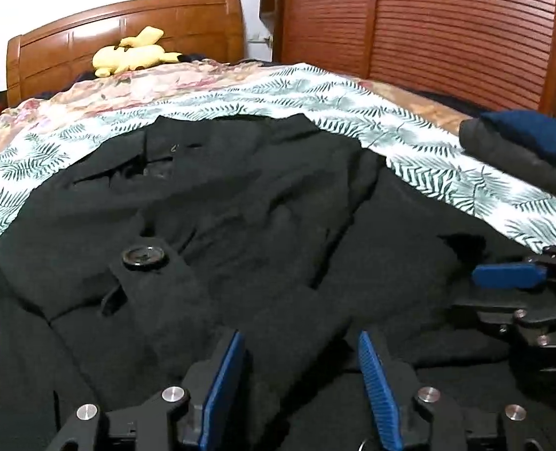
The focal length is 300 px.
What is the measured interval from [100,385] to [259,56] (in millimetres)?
1938

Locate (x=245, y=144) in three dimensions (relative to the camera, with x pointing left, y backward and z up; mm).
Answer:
(41, -367, 101)

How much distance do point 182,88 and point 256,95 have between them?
15.50 inches

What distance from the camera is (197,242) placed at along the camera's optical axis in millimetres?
200

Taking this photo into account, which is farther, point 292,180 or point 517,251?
point 292,180

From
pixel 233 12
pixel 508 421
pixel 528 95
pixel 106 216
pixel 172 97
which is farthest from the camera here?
pixel 233 12

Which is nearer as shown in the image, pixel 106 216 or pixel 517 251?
pixel 517 251

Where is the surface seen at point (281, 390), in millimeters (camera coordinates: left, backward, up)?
(-1, -114, -69)

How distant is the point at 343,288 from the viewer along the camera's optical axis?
0.169 meters

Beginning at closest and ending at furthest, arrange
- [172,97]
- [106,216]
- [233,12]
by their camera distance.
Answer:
1. [106,216]
2. [172,97]
3. [233,12]

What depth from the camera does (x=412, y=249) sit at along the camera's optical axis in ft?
0.638

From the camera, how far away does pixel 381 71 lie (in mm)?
890

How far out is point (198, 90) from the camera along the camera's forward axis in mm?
849

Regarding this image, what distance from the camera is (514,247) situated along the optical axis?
18.1 centimetres

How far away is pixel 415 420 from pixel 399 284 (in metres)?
0.112

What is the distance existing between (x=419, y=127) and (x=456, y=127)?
79 mm

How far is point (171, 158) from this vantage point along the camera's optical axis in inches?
13.83

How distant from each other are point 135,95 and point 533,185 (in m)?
1.166

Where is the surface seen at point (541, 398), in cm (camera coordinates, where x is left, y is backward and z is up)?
(-13.5, -9.1, -8.4)

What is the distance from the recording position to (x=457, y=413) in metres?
0.058

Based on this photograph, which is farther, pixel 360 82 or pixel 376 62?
pixel 376 62

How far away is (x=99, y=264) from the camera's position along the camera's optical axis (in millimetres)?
186

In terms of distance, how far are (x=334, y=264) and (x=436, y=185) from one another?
22.1 cm
